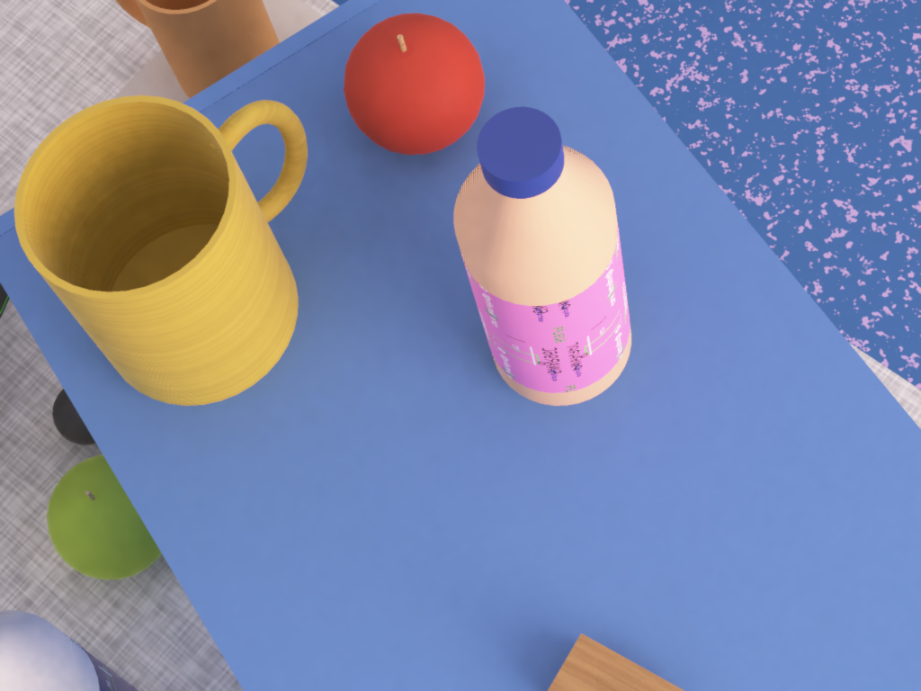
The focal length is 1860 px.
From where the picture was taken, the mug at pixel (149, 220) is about 84.1 centimetres away.
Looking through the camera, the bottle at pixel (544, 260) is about 68.2 centimetres away.
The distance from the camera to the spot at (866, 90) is 212.4 centimetres.
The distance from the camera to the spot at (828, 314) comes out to 202.2 centimetres.
